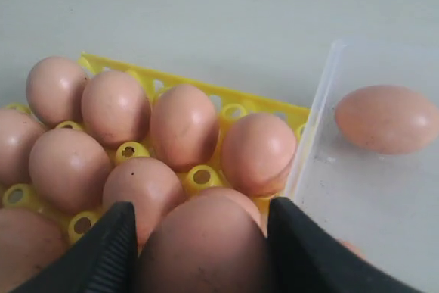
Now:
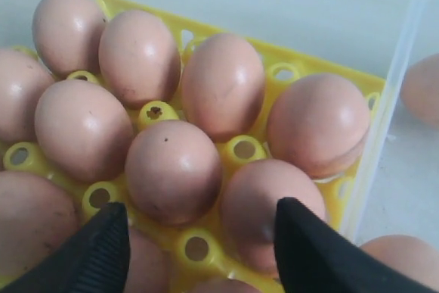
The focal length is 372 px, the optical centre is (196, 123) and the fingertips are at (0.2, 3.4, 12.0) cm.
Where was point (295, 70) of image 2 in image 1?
[243, 109]
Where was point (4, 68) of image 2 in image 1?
[3, 125]
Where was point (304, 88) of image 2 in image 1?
[242, 125]
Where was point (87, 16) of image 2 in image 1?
[71, 77]
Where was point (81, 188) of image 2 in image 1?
[66, 218]
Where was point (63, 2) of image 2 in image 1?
[51, 68]
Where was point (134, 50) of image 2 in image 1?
[110, 102]
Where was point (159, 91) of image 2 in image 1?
[132, 133]
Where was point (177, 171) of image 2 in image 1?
[143, 198]
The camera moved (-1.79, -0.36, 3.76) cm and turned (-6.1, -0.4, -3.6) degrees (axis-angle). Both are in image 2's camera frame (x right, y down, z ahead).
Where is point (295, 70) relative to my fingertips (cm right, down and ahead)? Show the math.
In image 1: (243, 109)
Lens distortion: small
With the camera's turn undone = (243, 109) rotated by (6.1, 0.4, 3.6) degrees = (248, 72)
Disparity in x = 248 - 295 = -47 px
Pixels from centre = 248 - 196 = 52 px
Depth = (focal length * move right - pixels from centre * move ahead) / disparity = (372 * (-1.79) - 52 * 3.76) / (-47) = (-665.88 - 195.52) / (-47) = -861.4 / (-47) = 18.3 cm
Right of the camera = (x - centre x) * depth / focal length = (295 - 196) * 18.3 / 372 = 4.9 cm
Down from the camera = (y - centre y) * depth / focal length = (70 - 123) * 18.3 / 372 = -2.6 cm
From the fingertips = (right, down, depth) - fingertips = (4.9, -2.6, 18.3) - (0.2, 3.4, 12.0) = (4.7, -6.0, 6.3) cm
Between the fingers? no
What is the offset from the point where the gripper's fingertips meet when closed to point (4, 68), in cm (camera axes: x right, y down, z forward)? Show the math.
In image 1: (3, 125)
Lens distortion: small
With the camera's turn undone = (3, 125) rotated by (6.1, 0.4, 3.6) degrees = (6, 73)
Disparity in y = 73 - 68 = 5 px, too small to triangulate
Estimated depth ~ 17.2 cm
Right of the camera = (x - centre x) * depth / focal length = (4 - 196) * 17.2 / 372 = -8.9 cm
Down from the camera = (y - centre y) * depth / focal length = (68 - 123) * 17.2 / 372 = -2.5 cm
From the fingertips = (right, down, depth) - fingertips = (-8.9, -2.5, 17.2) - (0.2, 3.4, 12.0) = (-9.1, -5.9, 5.2) cm
Between the fingers? no
